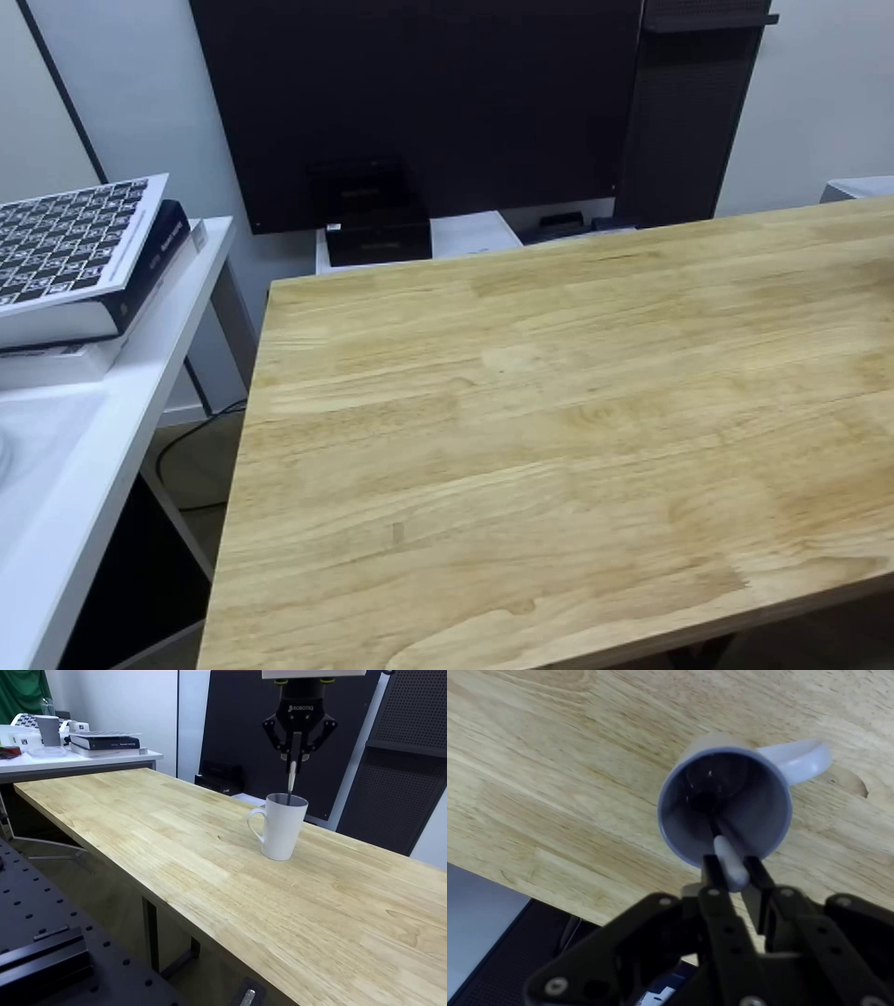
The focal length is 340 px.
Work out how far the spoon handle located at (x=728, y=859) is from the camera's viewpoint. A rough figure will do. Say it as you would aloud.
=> six inches
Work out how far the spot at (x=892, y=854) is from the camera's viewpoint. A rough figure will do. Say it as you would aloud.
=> fourteen inches
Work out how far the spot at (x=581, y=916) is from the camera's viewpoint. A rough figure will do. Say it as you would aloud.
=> seventeen inches
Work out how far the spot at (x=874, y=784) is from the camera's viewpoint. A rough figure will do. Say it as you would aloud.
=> thirteen inches
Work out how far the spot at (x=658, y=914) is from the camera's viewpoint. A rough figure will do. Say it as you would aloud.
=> four inches
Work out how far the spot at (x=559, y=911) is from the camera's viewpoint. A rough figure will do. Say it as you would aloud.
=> forty-five inches
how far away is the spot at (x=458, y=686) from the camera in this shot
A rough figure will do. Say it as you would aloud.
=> thirteen inches
